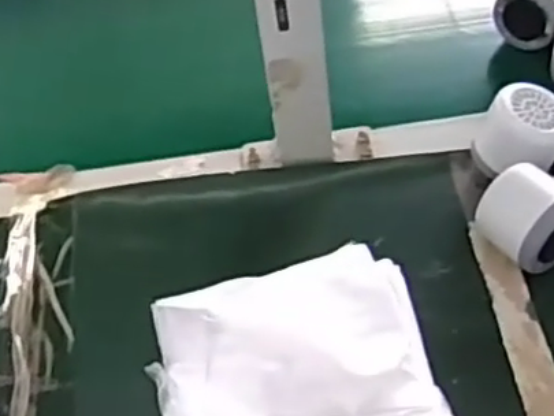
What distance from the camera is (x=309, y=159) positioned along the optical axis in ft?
2.013

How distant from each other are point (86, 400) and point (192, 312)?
114 millimetres

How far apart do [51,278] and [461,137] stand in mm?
300

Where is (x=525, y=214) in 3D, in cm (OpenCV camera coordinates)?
(15.7, 0.4, 52.6)

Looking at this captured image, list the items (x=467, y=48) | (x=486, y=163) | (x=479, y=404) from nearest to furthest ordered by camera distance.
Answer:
1. (x=479, y=404)
2. (x=486, y=163)
3. (x=467, y=48)

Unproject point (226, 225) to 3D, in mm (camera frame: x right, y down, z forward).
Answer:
(-34, 12, 598)

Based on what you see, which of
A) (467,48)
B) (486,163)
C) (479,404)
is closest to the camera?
(479,404)

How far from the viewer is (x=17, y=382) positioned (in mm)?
539

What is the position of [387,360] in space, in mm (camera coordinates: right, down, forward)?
(59, 81, 448)

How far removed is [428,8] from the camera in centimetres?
77.4

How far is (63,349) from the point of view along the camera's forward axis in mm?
549

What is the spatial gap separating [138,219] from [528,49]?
352 mm

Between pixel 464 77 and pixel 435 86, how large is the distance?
0.028 metres

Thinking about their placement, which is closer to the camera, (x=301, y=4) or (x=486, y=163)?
(x=301, y=4)

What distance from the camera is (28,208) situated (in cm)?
63.5

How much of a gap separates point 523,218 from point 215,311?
20.5 centimetres

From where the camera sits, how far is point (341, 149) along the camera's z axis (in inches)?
25.23

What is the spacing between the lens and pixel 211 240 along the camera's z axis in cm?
59.4

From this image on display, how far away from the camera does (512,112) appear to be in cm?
57.1

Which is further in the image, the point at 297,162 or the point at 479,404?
the point at 297,162

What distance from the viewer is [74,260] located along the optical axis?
1.938 ft

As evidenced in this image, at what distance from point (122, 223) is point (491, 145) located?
0.261 meters
